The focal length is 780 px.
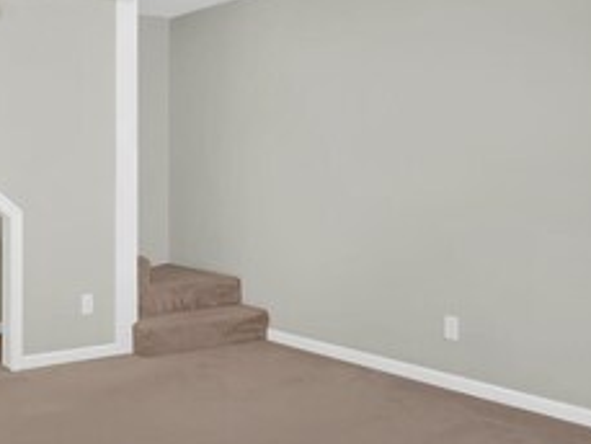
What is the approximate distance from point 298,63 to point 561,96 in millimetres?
1834

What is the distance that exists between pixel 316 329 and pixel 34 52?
2.58m

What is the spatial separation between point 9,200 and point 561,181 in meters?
2.99

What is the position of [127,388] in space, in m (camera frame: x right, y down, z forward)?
(-0.95, 0.92, 4.30)

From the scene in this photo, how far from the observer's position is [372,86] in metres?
4.99

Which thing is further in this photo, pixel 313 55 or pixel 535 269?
pixel 313 55

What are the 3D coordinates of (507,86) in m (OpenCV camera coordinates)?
(1.06, -0.72, 4.38)

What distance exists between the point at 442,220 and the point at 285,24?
1779 millimetres

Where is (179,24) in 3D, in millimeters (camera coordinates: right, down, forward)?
(-970, -1629, 6286)

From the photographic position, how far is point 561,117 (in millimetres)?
4182

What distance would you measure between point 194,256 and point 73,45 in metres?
2.19

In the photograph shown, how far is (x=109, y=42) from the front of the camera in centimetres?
484

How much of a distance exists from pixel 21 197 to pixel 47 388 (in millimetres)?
1142

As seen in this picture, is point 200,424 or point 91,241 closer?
point 200,424

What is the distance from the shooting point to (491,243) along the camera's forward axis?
14.8 ft

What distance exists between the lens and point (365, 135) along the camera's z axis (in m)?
5.06

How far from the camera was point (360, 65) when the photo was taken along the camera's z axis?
16.6ft

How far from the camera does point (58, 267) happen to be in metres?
4.68

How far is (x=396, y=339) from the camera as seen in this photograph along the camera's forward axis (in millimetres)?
4974

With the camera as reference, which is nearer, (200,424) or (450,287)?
(200,424)

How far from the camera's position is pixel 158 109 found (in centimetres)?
637
